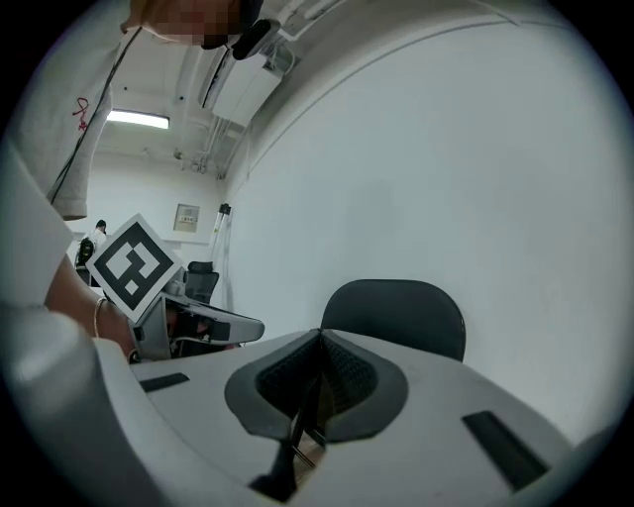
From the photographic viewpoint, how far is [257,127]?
5.505 feet

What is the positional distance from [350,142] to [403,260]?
21.62 inches

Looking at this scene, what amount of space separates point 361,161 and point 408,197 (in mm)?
252

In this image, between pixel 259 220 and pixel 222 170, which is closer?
pixel 259 220

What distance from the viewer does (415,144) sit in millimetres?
369

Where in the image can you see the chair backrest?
(396,309)

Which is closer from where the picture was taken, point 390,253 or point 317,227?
point 390,253

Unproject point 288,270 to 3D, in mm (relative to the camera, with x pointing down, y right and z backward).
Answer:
(93, -164, -819)

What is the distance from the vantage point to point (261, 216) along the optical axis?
116.7 cm

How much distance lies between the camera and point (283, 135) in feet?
3.446

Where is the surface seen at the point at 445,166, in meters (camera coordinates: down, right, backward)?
(-0.247, 0.358, -0.311)

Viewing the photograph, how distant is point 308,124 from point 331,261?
0.927 m

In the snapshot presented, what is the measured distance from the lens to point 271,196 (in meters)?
1.056

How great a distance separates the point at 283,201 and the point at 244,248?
0.785m

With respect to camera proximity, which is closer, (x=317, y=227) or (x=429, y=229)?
(x=429, y=229)

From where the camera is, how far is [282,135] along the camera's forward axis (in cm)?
106.4

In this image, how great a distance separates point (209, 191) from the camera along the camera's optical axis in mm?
2647

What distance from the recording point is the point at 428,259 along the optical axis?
0.352 meters
